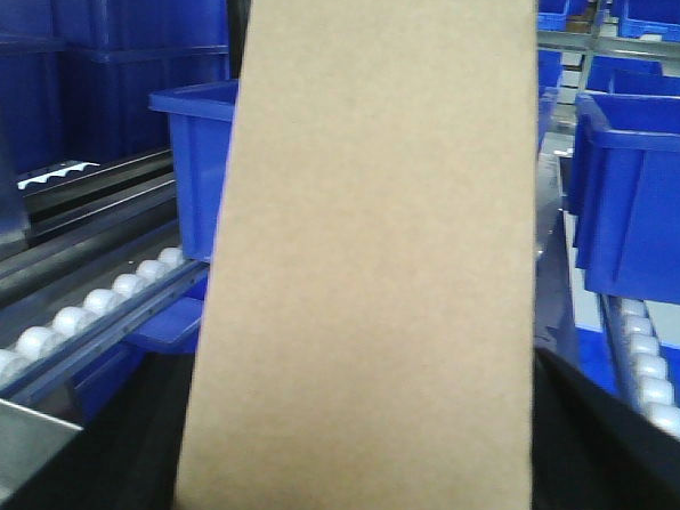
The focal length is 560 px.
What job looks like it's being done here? It looks like a plain tan item is being handled near racks of blue bins, perhaps for picking or sorting.
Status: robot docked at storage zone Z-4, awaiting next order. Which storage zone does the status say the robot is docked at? Zone Z-4
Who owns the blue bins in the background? Can't tell from the photo.
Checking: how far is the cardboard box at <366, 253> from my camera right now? Looks like 88 mm.
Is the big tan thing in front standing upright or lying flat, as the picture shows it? Roughly upright, tilted slightly
